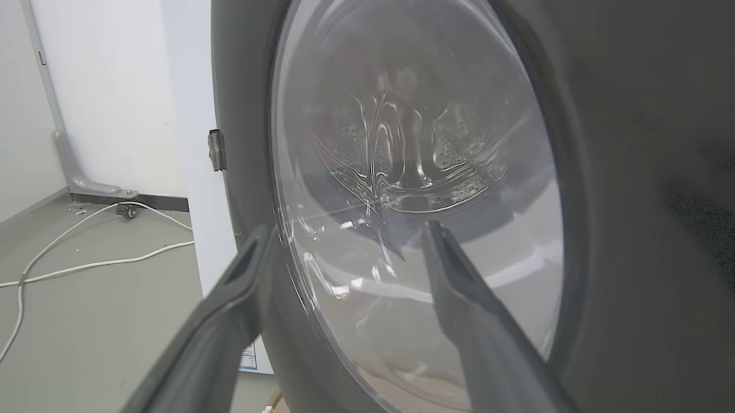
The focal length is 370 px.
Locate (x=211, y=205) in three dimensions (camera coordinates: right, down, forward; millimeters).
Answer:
(-208, -1, 475)

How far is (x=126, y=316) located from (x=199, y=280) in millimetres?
172

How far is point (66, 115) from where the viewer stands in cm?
103.9

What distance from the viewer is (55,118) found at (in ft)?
3.372

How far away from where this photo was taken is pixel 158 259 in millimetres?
953

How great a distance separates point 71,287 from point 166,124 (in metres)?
0.490

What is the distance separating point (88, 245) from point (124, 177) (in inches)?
9.73

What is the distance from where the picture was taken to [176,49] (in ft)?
1.264

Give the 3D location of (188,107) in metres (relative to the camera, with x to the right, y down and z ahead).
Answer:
(-0.208, -0.114, 0.414)

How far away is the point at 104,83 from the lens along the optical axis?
98.7cm

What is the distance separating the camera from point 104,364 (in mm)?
659

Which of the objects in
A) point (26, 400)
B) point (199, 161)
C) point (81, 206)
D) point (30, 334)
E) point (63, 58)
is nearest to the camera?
point (199, 161)

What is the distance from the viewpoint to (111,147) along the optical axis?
1083 mm

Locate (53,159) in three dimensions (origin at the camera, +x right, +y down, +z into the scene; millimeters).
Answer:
(-950, -144, 1047)

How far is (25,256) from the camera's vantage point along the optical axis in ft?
2.985

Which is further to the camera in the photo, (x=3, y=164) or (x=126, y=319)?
(x=3, y=164)

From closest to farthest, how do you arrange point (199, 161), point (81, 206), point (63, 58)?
point (199, 161) → point (63, 58) → point (81, 206)

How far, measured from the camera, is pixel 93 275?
0.879 meters

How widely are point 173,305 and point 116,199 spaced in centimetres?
54.3

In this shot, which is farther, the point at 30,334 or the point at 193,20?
the point at 30,334

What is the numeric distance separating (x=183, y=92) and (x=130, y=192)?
2.973 feet

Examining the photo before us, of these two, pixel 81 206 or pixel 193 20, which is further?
pixel 81 206

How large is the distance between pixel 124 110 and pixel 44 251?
0.447m
